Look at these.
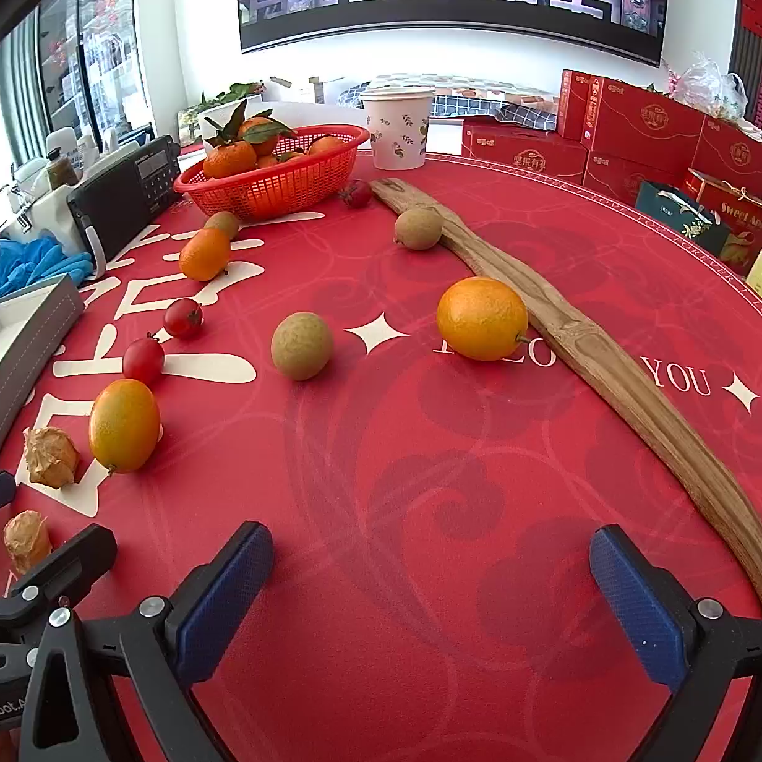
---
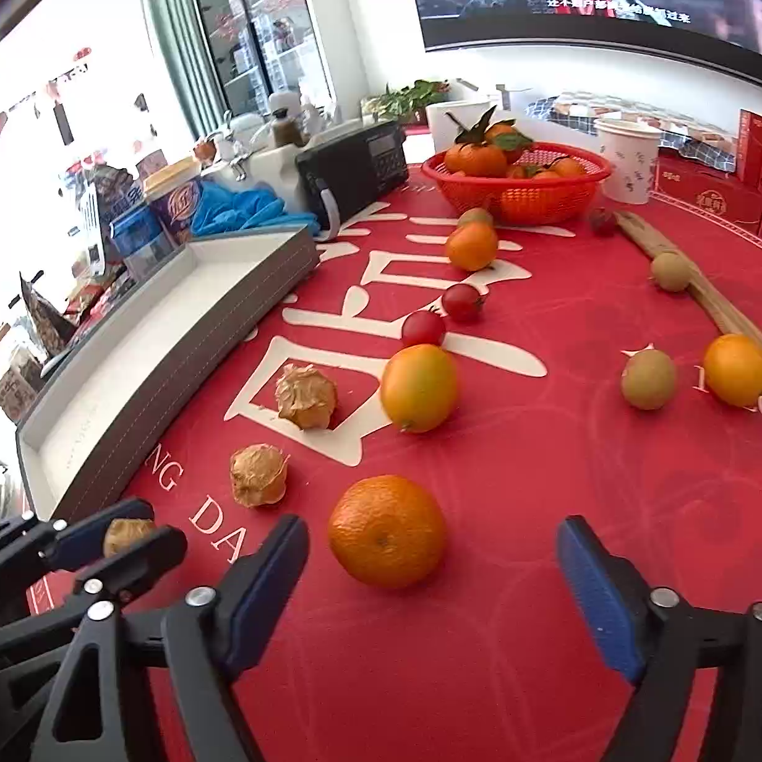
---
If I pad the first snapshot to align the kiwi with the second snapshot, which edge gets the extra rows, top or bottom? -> Top.
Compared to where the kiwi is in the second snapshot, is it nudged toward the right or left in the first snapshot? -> Left.
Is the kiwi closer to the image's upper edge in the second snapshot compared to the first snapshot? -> No.
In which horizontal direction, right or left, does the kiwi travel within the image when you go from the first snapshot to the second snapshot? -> Right.
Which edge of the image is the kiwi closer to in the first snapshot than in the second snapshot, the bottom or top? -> Top.
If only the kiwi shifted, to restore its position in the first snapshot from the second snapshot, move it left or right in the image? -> Left.
